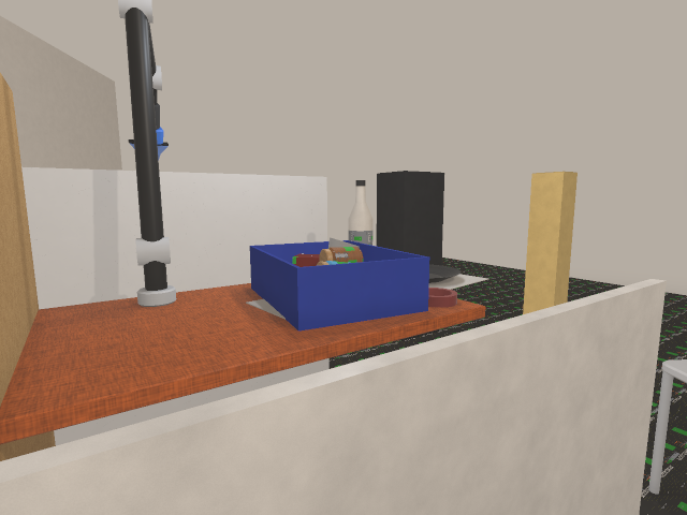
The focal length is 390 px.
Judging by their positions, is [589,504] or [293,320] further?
[293,320]

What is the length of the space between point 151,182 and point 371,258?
56.9 centimetres

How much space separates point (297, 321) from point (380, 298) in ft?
0.59

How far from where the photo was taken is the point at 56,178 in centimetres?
101.1

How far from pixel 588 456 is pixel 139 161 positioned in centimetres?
101.3

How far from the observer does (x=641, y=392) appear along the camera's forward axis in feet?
2.04

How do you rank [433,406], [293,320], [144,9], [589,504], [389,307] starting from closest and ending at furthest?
[433,406] < [589,504] < [293,320] < [389,307] < [144,9]

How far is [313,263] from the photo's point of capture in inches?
40.45

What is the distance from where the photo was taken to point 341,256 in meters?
0.95

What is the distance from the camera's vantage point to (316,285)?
739 mm

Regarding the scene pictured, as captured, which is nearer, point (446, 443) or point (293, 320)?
point (446, 443)

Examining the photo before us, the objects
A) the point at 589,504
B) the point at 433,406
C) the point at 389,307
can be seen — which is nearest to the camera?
the point at 433,406

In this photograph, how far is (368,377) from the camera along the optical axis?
30.1 centimetres

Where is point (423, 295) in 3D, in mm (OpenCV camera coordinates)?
(174, 83, 852)

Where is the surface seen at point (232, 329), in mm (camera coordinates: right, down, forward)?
(-211, 138, 745)

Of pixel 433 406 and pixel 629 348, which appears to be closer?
pixel 433 406

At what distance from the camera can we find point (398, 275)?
817mm

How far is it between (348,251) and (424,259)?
207 millimetres

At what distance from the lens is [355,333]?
723mm

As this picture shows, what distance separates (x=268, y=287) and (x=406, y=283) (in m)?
0.32

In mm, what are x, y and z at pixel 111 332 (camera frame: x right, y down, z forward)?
(-436, 140, 736)

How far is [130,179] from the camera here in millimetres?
1103

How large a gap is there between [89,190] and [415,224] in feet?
6.67
